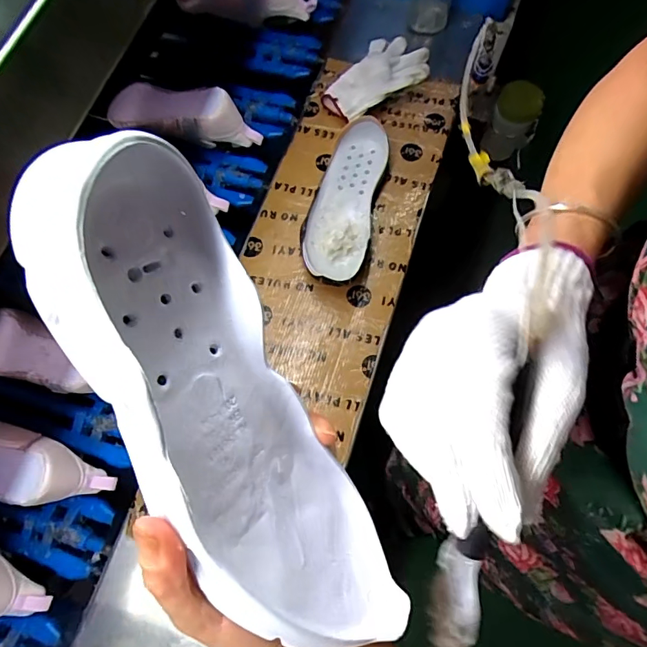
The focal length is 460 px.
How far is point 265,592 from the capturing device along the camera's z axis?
206 mm

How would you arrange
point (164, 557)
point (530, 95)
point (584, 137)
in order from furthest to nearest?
point (530, 95) > point (584, 137) > point (164, 557)

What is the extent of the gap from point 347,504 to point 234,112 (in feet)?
1.98

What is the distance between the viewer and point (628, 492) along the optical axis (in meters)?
0.27

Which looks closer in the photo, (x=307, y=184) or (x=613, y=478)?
(x=613, y=478)

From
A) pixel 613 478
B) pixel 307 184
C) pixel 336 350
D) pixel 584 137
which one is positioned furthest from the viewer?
pixel 307 184

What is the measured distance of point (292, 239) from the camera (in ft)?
2.17

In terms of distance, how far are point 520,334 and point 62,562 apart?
61.4 centimetres

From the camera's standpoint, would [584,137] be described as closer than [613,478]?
No

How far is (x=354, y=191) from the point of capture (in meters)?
0.66

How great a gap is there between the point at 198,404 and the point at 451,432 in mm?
114

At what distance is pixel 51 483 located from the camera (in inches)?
20.01

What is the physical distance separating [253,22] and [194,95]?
0.20 metres

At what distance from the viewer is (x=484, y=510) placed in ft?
0.67

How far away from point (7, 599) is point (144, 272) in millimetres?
522

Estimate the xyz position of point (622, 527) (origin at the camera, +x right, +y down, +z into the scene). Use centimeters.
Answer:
(17.5, 11.9, 27.0)

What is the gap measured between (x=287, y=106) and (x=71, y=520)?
2.223 ft

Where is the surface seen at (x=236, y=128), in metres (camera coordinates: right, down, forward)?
(-0.132, -0.295, 0.699)

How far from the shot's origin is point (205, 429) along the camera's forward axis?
8.15 inches

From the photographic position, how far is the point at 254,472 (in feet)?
0.74

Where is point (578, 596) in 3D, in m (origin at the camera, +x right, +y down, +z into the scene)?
(0.205, 0.219, 0.372)

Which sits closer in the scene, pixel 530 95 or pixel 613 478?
pixel 613 478

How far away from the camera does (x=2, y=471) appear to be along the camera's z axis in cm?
54.0
